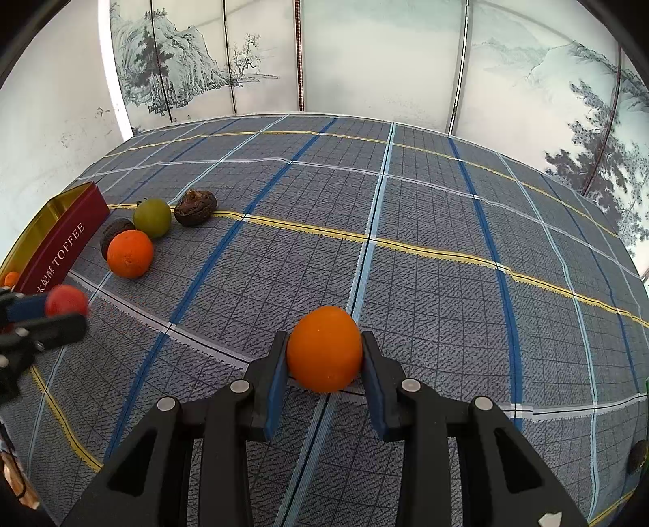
Looking at this photo, what's the depth of the spot at pixel (457, 466) in inches? Roughly is fine. Answer in JSON.
Answer:
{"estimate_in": 3}
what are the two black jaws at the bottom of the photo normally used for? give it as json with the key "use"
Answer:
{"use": "gripping and picking up objects"}
how far apart the orange fruit @ (325, 349) and the spot at pixel (415, 195)
[inches] Roughly is fine. Answer in JSON.
Answer:
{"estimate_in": 7}
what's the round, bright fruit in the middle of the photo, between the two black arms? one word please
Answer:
orange
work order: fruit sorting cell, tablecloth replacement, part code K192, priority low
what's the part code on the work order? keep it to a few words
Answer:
K192
How far away does the spot at pixel (187, 284) sit from the point where this was shot in inches? Roughly is fine. Answer in JSON.
Answer:
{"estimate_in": 6}
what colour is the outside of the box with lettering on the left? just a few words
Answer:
dark red
